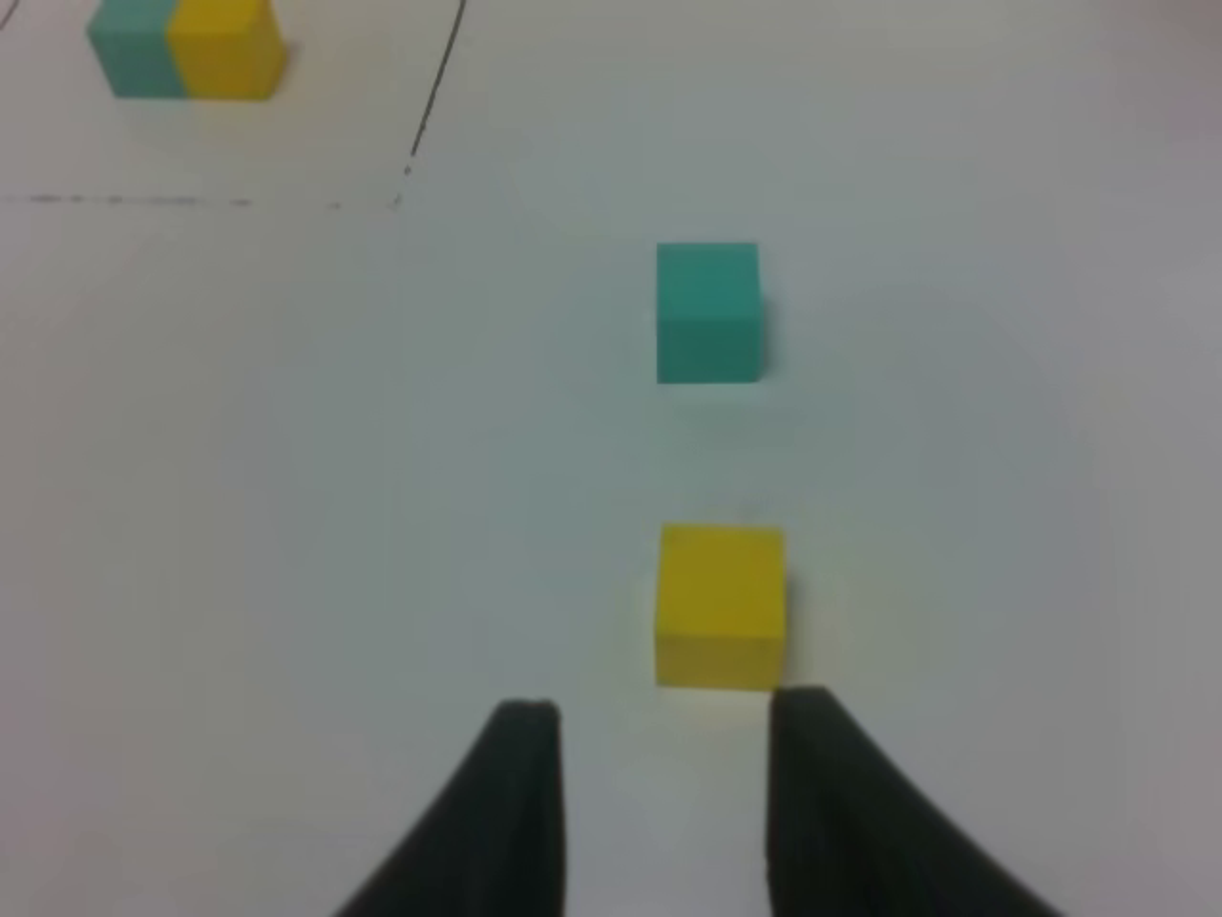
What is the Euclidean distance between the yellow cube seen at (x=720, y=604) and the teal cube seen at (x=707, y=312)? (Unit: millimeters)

119 mm

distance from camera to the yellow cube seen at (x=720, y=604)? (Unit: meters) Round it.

0.34 m

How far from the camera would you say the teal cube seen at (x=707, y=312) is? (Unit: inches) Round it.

16 in

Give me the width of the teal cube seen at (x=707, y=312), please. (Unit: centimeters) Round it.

4 cm

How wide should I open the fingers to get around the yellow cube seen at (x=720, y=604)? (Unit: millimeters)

39 mm

